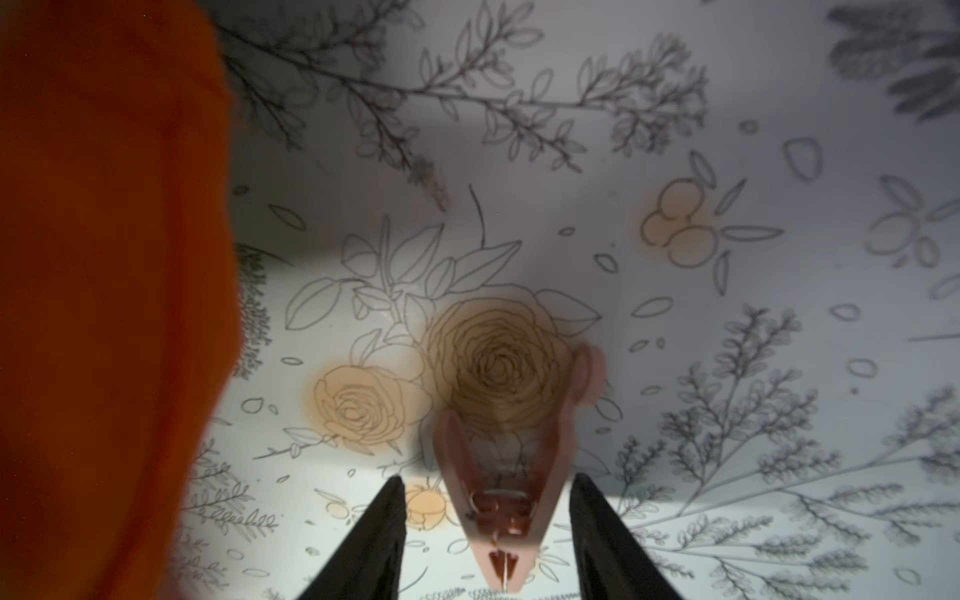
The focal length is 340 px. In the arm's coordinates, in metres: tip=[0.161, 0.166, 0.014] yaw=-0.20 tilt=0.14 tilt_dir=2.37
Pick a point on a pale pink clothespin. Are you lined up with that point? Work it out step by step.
Pale pink clothespin: at (504, 517)
Where the gripper would land: (488, 478)
Offset right in the image ≈ 0.005 m
Offset up in the image ≈ -0.010 m
Image right, in the arm's axes = (cos(yaw), sin(yaw)) = (cos(-0.20), sin(-0.20)) = (0.980, -0.199)
Image up, in the arm's axes = (-sin(yaw), cos(yaw)) = (0.199, 0.980)
Move = offset right · image right + offset up · image up = 0.005 · (0.980, -0.199) + (-0.010) · (0.199, 0.980) = (0.003, -0.011) m
Target = tip + move = (0.161, 0.166) + (0.003, -0.011) = (0.164, 0.155) m
Distance to move = √(0.003² + (-0.011)²) = 0.011 m
Lined up (within 0.02 m)? 0.011 < 0.02, so yes
